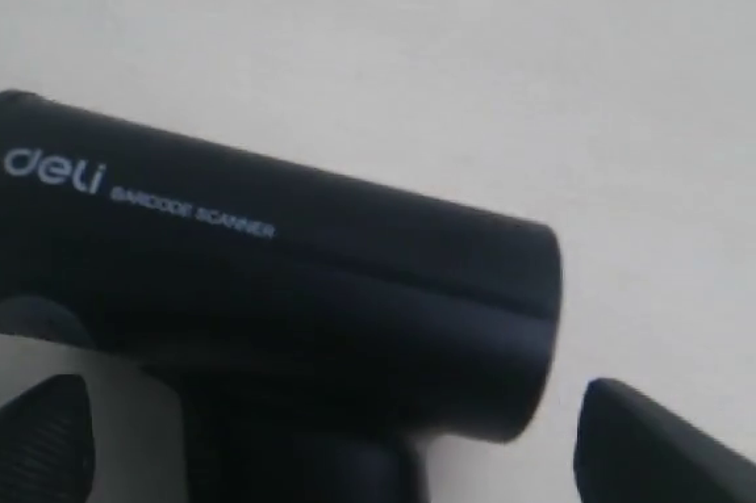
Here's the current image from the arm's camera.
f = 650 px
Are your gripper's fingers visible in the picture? Yes, both are.
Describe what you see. A black deli barcode scanner is in front of a pale, plain surface, with the two dark fingers of my gripper showing at the lower left and lower right.
In the left-right direction, how far is the scanner @ (245,271) from the fingers? left by 0.012 meters
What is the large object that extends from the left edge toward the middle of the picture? It is a barcode scanner.
